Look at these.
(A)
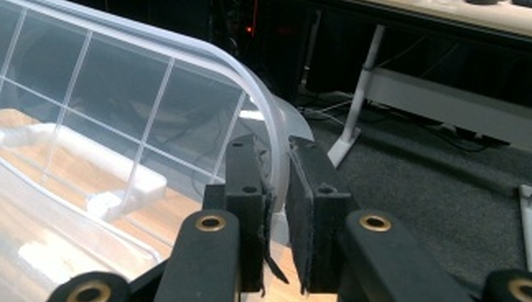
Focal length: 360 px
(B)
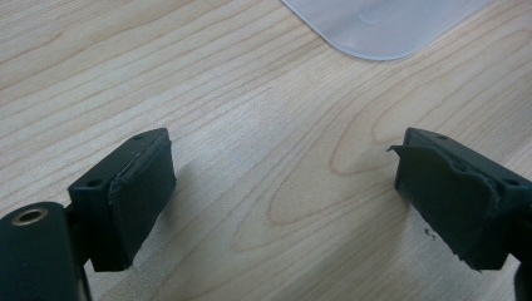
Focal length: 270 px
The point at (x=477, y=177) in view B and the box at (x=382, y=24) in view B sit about 0.3 ft from each other.
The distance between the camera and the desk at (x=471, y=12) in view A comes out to 2.9 ft.
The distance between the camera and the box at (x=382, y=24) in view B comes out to 0.4 ft.
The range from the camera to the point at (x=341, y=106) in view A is 6.2 ft.
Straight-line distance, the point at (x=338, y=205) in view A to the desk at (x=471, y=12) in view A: 3.3 ft.
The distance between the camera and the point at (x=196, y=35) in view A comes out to 4.7 ft.
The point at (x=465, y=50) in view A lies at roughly 5.0 ft from the camera.
